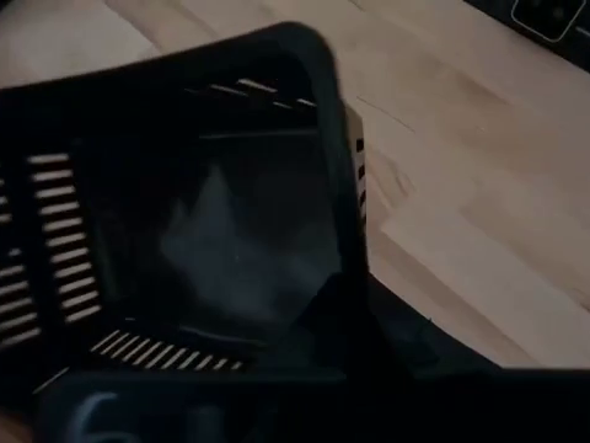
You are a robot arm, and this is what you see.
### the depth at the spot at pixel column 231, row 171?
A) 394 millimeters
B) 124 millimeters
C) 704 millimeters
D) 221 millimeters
D

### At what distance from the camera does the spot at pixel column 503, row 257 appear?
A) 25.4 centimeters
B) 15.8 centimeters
A

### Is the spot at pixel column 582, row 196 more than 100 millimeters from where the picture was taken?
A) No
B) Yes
B

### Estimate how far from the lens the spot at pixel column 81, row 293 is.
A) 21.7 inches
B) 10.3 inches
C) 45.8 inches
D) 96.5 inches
B

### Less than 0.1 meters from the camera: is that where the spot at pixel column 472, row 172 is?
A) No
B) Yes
A

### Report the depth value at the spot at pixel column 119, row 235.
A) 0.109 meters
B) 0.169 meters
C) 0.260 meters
C

